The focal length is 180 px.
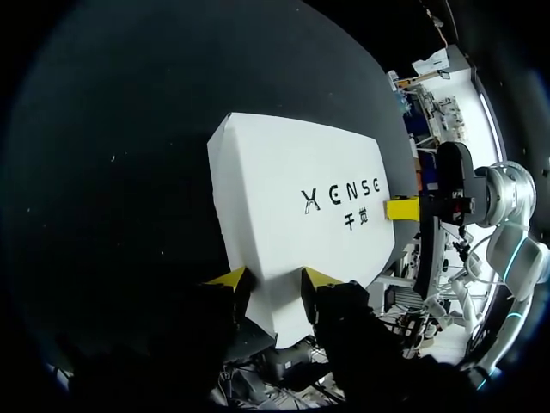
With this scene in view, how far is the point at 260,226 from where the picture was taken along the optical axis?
0.095 meters

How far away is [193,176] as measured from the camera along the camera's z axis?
4.61 inches

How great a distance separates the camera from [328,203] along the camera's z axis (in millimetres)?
127

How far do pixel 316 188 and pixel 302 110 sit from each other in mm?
111

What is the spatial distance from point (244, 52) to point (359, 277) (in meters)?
0.265

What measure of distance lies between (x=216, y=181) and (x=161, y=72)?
11.3cm

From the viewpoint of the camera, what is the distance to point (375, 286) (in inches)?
53.28

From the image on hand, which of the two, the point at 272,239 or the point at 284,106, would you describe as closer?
the point at 272,239

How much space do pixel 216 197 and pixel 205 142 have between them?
0.044 m

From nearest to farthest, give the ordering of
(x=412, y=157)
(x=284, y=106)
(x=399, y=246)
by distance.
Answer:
(x=284, y=106) → (x=399, y=246) → (x=412, y=157)

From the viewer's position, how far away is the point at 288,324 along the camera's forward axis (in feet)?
0.336

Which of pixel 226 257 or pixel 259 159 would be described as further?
pixel 226 257

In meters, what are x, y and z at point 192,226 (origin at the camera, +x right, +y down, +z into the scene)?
(-0.057, 0.017, 0.114)

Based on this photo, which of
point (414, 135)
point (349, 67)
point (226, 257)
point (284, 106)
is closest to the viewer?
point (226, 257)

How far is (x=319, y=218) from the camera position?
0.120 metres

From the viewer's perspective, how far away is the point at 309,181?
4.62 inches

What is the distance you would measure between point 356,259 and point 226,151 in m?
0.138

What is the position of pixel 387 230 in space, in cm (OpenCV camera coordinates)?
(13.5, 3.4, 19.0)

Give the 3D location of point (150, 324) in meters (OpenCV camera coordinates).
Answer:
(-0.091, 0.088, 0.084)

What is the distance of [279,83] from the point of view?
6.66 inches

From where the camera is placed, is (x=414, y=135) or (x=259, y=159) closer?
(x=259, y=159)

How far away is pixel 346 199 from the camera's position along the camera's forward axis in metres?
0.141

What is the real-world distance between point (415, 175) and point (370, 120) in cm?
36.3
